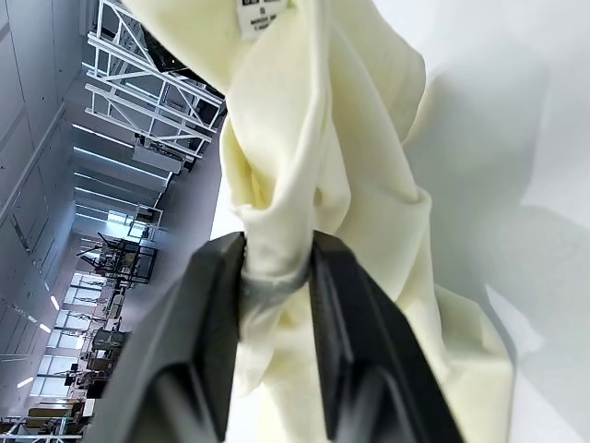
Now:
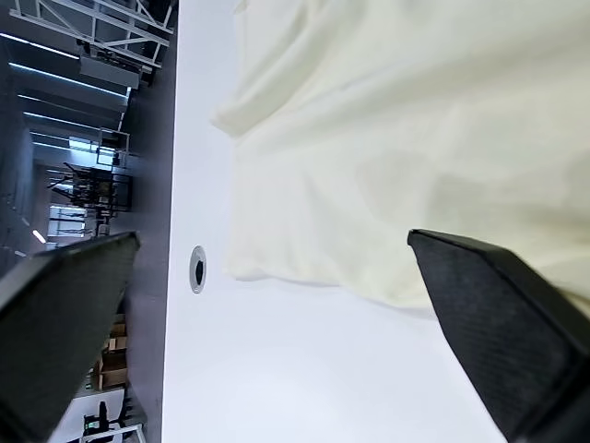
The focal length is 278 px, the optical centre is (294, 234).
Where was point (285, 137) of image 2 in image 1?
hidden
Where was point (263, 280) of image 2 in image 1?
hidden
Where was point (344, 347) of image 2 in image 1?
out of view
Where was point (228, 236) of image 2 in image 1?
hidden
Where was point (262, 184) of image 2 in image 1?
hidden
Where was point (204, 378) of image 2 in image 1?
out of view
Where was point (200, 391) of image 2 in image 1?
out of view
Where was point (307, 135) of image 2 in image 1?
hidden
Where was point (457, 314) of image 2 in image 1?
on the gripper
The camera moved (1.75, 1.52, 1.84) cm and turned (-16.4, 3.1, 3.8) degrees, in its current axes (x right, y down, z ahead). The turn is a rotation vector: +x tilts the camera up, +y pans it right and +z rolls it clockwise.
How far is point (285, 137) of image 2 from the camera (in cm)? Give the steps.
Same point in image 1: hidden, so can't triangulate
Depth: about 25.5 cm
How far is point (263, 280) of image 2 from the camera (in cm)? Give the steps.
Same point in image 1: hidden, so can't triangulate
Depth: about 26.2 cm
